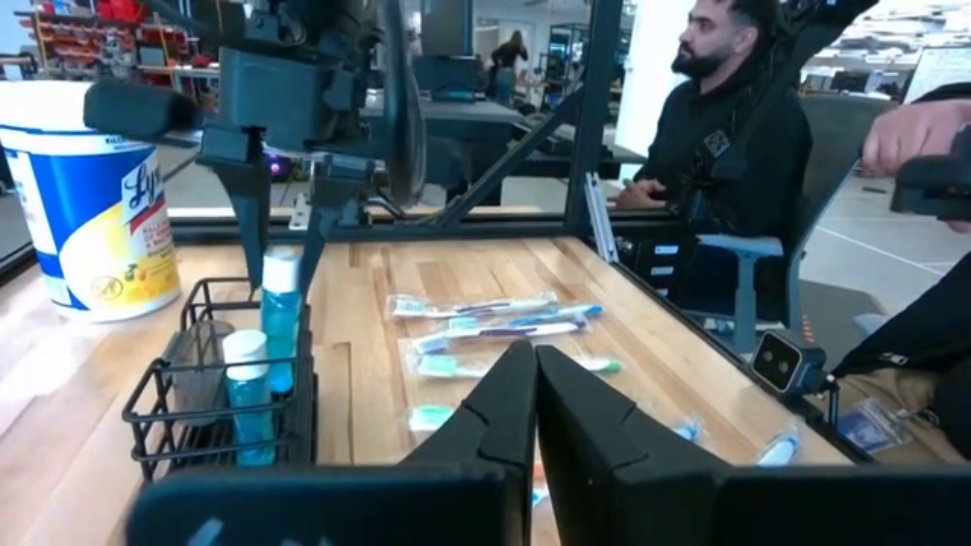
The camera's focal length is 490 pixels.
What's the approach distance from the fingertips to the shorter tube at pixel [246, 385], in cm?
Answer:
13.5
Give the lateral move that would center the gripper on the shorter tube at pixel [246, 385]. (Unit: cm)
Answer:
14.4 to the left
